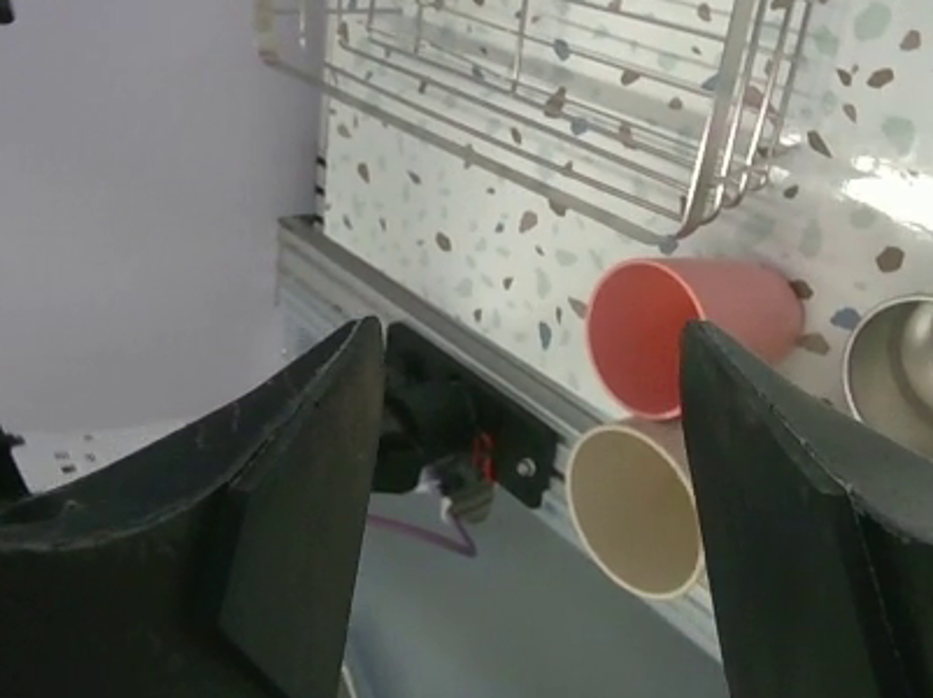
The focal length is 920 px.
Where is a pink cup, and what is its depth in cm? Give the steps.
Position in the image: (645, 298)
Edge pixels: (596, 369), (775, 270)
Size in the image = sqrt((775 - 596)^2 + (369 - 270)^2) = 205 px
Physical size ≈ 11.2 cm
Distance from the camera = focal length * physical size / size in the image = 920 * 11.2 / 205 = 50.3 cm
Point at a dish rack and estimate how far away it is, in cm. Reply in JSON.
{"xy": [578, 12], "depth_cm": 58.3}
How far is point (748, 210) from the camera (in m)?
0.517
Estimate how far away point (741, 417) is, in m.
0.102
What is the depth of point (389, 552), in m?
0.864
